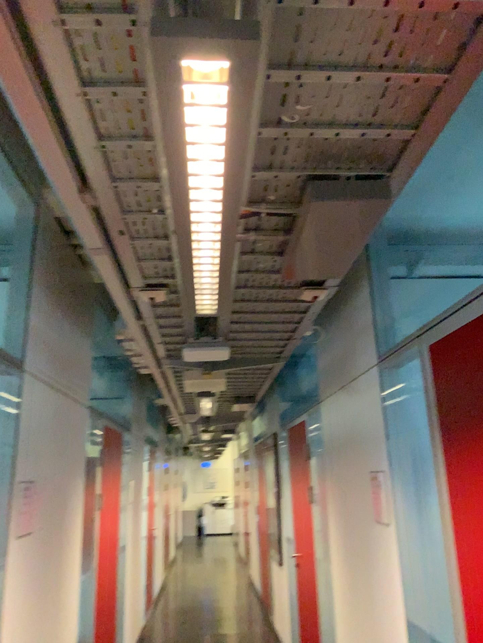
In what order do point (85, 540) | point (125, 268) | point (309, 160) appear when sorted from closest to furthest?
point (309, 160) < point (125, 268) < point (85, 540)

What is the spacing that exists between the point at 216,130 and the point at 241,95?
84mm

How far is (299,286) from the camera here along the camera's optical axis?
75.6 inches

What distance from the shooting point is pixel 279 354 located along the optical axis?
2938mm

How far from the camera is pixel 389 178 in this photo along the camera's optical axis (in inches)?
46.3

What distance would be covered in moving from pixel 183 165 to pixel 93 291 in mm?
2482

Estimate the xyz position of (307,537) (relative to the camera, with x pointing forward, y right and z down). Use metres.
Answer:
(4.23, 0.52, 1.76)

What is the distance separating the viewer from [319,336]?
340cm

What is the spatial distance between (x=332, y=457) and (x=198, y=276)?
6.91 ft

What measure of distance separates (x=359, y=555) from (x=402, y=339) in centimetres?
121

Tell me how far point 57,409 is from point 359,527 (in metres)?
1.60

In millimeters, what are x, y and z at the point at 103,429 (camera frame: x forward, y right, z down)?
(3791, -968, 811)

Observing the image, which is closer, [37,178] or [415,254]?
[37,178]

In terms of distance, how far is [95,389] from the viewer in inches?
134

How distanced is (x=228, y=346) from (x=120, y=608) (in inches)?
110

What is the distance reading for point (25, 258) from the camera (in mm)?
2918

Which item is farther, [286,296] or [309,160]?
[286,296]

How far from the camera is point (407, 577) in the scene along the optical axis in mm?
2066

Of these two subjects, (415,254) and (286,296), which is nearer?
(286,296)

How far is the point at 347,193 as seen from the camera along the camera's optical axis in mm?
1177

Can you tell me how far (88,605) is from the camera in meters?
3.22

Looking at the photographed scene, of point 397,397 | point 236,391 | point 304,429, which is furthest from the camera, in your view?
point 304,429

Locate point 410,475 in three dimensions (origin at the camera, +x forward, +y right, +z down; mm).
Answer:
(2141, 676, 639)
